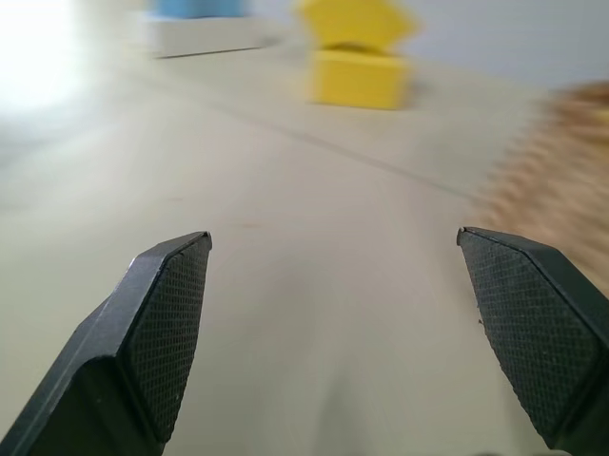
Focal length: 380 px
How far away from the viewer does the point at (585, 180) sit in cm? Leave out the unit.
17.2
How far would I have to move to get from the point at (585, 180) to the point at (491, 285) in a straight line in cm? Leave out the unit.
12.7
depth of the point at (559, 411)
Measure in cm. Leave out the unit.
6.4
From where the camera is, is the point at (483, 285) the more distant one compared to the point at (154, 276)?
yes
